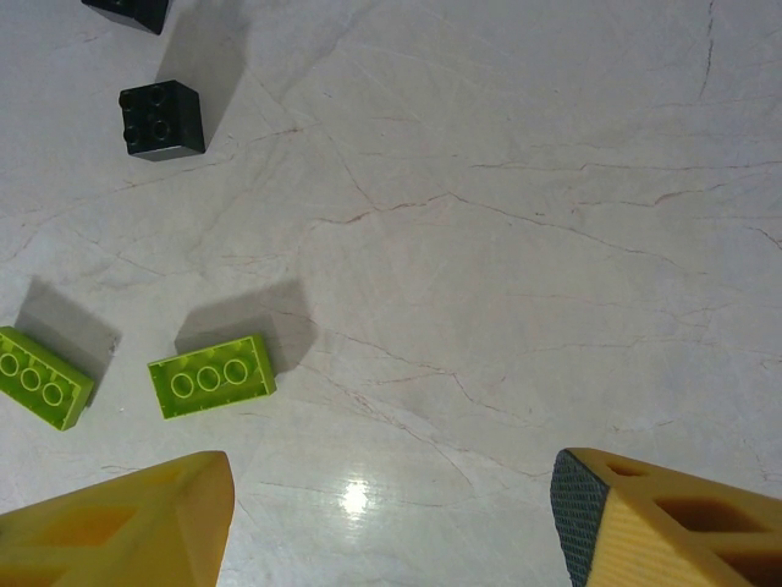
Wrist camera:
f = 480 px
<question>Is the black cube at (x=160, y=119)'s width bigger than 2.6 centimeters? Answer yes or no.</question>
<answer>yes</answer>
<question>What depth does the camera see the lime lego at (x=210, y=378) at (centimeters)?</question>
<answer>The camera sees the lime lego at (x=210, y=378) at a depth of 25.0 centimeters.</answer>
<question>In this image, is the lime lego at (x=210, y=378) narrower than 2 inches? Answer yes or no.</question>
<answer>yes</answer>
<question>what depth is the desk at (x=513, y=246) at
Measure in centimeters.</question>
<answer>The z-distance from the camera to the desk at (x=513, y=246) is 22.3 centimeters.</answer>
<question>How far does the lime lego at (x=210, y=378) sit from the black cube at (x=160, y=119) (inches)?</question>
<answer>Measured in 3D, the distance from the black cube at (x=160, y=119) to the lime lego at (x=210, y=378) is 5.1 inches.</answer>
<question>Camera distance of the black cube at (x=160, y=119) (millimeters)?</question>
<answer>The estimated depth of the black cube at (x=160, y=119) from the camera is 225 millimeters.</answer>
